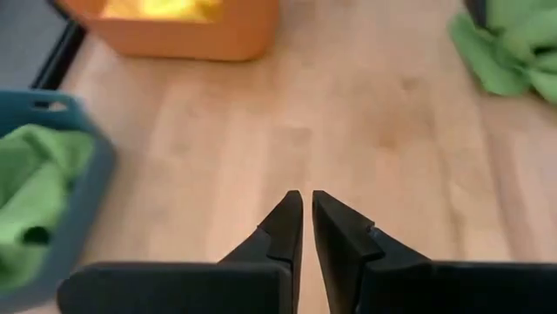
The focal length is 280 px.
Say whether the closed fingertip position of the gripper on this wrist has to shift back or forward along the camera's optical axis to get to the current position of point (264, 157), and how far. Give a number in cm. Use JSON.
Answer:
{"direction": "forward", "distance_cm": 19.5}

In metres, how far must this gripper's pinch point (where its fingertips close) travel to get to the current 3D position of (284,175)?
0.185

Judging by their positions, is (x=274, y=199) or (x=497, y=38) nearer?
(x=274, y=199)

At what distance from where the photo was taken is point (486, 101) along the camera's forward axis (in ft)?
1.014

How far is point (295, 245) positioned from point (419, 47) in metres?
0.363

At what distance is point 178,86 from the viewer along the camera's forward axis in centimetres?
35.6

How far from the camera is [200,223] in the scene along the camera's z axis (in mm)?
281

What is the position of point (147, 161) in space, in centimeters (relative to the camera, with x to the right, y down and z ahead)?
(-15.0, 0.2, 31.6)

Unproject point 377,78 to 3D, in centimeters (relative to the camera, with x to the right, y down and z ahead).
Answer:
(11.5, -9.8, 33.5)

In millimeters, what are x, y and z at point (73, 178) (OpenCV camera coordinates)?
(-194, 17, 261)

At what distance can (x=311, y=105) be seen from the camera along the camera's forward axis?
1.073 feet

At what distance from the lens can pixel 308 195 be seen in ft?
0.928

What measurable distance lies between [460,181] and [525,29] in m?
0.185

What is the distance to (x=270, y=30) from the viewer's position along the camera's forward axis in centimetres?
35.5

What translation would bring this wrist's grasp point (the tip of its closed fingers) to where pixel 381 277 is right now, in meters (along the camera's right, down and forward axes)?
(0.008, 0.002, -0.058)

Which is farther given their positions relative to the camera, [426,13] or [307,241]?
[426,13]

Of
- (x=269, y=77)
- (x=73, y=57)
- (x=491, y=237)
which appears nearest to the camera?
(x=491, y=237)

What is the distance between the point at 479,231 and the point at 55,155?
38.8cm

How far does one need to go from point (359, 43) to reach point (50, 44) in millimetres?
425

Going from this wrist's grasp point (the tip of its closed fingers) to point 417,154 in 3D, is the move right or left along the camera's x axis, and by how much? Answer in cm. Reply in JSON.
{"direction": "right", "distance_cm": 13.1}

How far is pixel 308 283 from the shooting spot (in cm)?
25.0

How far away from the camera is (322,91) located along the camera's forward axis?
33.4cm

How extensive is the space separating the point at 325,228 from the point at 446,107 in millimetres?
291

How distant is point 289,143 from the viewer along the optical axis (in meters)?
0.309

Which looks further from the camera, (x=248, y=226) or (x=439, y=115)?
(x=439, y=115)

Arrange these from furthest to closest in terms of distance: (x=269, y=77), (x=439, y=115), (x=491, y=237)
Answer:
(x=269, y=77) > (x=439, y=115) > (x=491, y=237)

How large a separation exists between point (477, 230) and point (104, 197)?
37.4 cm
